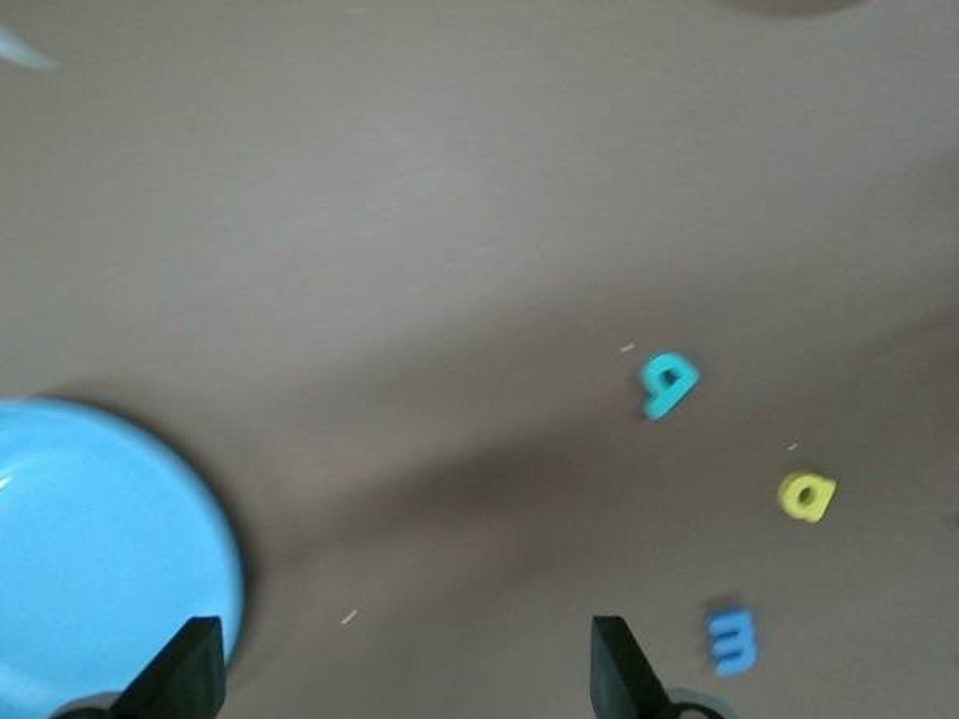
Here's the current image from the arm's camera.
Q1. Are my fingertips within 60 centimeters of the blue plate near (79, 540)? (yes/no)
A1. Yes

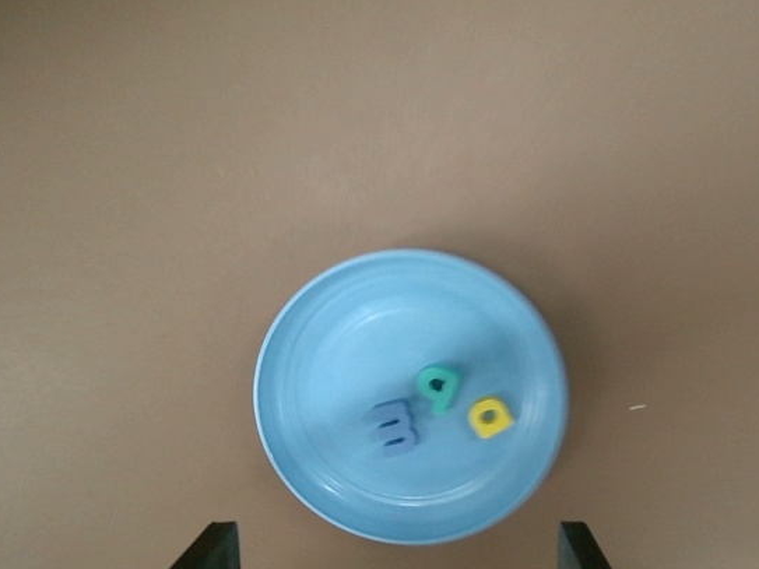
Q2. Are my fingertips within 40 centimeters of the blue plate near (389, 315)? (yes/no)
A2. Yes

